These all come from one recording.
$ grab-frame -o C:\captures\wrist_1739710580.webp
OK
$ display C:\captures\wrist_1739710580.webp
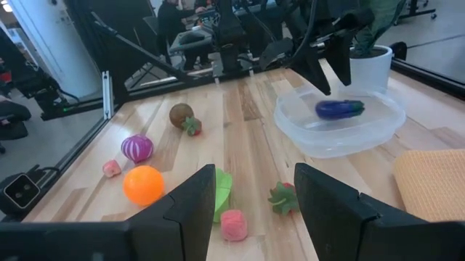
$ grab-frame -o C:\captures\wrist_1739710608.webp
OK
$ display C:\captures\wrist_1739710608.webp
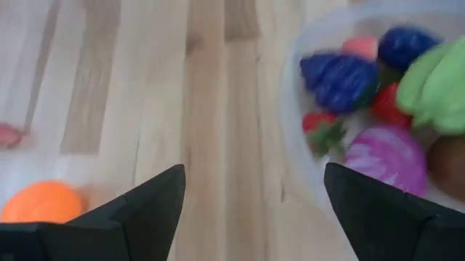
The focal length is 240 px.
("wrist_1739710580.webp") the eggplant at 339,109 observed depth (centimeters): 39.2
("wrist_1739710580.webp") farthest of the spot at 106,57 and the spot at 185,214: spot at 106,57
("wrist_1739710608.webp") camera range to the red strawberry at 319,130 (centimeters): 18.3
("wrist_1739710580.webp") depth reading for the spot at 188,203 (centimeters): 6.8
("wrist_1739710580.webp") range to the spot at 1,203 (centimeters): 34.4
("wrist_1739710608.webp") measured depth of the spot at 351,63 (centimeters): 16.9
